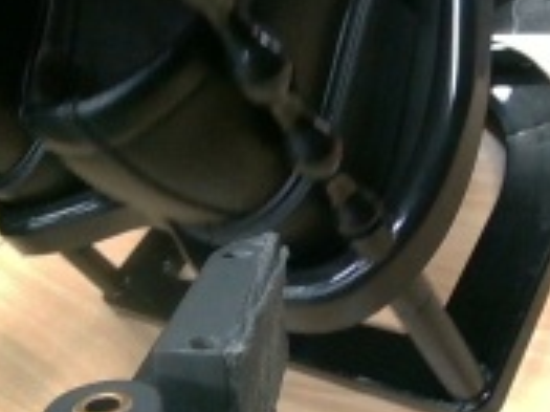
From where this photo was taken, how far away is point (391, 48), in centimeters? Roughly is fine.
It's about 22 centimeters away.

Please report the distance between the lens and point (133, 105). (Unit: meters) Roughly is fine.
About 0.17 meters.

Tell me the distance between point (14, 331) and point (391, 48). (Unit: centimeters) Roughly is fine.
Just about 37 centimeters.

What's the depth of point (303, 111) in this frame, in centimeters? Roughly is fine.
About 18 centimeters from the camera.

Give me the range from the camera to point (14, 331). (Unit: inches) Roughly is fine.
19 inches, roughly.

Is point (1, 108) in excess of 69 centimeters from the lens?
nope

